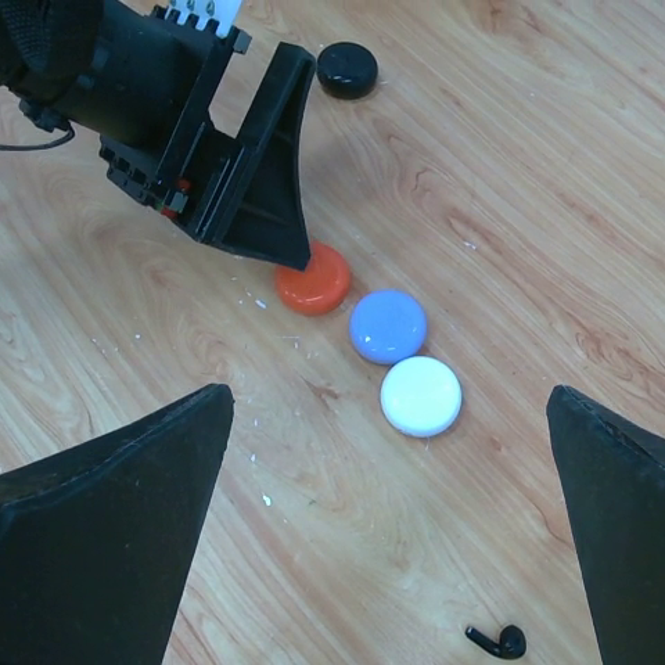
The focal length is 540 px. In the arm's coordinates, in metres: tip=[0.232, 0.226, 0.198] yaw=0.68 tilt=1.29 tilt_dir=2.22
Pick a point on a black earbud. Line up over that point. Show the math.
Black earbud: pixel (509, 643)
Where the gripper would land: (364, 491)
Offset right in the picture: about 0.079 m
Offset up in the picture: about -0.079 m
Picture right, in the arm's axes = (cos(yaw), sin(yaw)) = (cos(0.68), sin(0.68)) = (0.778, 0.629)
Picture up, in the arm's axes = (-sin(yaw), cos(yaw)) = (-0.629, 0.778)
Move = offset right * picture right + offset up * picture up = 0.079 * (0.778, 0.629) + (-0.079) * (-0.629, 0.778) = (0.111, -0.012) m
New position = tip + move = (0.232, 0.226) + (0.111, -0.012) = (0.343, 0.214) m
Length of the move = sqrt(0.111^2 + (-0.012)^2) = 0.112 m
Lined up to begin with (within 0.02 m)? 0.112 >= 0.02, so no
